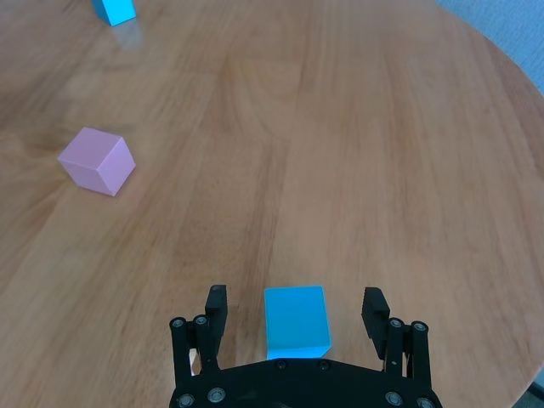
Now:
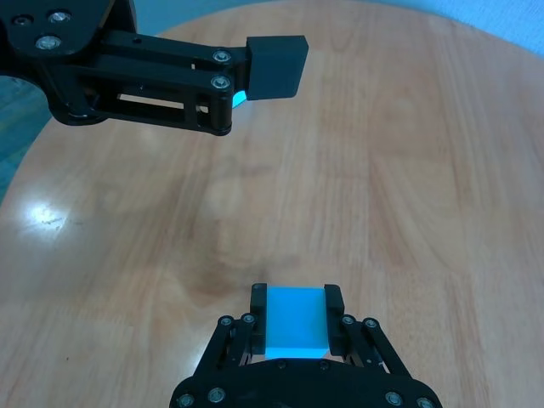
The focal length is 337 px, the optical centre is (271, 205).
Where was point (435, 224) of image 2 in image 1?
[270, 105]
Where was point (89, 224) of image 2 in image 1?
out of view
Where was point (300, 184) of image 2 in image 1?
[155, 77]
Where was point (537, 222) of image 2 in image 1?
[369, 105]
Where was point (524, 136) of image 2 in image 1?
[379, 47]
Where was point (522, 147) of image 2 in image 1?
[374, 54]
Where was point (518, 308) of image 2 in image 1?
[327, 163]
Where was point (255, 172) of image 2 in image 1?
[117, 68]
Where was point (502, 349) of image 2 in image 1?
[302, 191]
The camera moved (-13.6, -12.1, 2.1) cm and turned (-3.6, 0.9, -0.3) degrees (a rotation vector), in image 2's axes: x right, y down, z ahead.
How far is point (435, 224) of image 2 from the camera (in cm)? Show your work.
Match in image 1: (270, 105)
Lens distortion: small
Corrected for the turn = (270, 105) rotated by (3.6, -0.9, 0.3) degrees = (265, 81)
Parallax in x = 265 - 435 = -170 px
Pixels from centre = 265 - 271 = -6 px
Depth = (focal length * move right - pixels from centre * move ahead) / parallax = (337 * (-13.6) - (-6) * 2.1) / (-170) = (-4583.2 - (-12.6)) / (-170) = -4570.6 / (-170) = 26.9 cm
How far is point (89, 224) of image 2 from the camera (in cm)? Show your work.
Match in image 1: out of view, so can't triangulate
Depth ≈ 24.9 cm
